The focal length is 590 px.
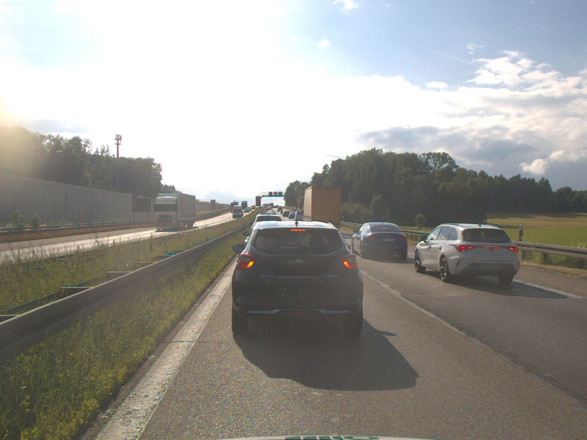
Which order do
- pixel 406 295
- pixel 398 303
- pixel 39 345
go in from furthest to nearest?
pixel 406 295
pixel 398 303
pixel 39 345

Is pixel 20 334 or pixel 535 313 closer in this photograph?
pixel 20 334

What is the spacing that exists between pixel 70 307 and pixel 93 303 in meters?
0.98

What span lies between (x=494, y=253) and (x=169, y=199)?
56382 millimetres

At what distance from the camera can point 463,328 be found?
8370mm

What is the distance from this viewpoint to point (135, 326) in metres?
7.11

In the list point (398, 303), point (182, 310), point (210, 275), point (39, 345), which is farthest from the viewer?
point (210, 275)

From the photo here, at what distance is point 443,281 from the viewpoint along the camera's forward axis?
1486 cm

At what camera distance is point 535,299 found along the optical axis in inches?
456

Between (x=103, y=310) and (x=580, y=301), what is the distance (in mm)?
9131

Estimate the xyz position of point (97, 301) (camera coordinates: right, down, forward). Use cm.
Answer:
(-224, 89, 682)

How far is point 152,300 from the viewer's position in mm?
9095

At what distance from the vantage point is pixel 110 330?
6175 millimetres

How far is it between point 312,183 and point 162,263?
133ft

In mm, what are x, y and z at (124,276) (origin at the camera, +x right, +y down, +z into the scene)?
(-2480, 791, 8728)

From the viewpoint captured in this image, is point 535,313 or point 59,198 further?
point 59,198

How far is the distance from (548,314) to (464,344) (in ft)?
11.1

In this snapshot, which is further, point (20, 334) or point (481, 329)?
point (481, 329)

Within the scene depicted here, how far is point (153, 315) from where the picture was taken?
835 cm

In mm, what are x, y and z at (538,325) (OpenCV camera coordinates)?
(3626, 1491, 8733)

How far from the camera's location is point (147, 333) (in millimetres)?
7629

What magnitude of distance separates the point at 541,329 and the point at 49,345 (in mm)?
6377

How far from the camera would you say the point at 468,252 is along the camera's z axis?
14.1 meters
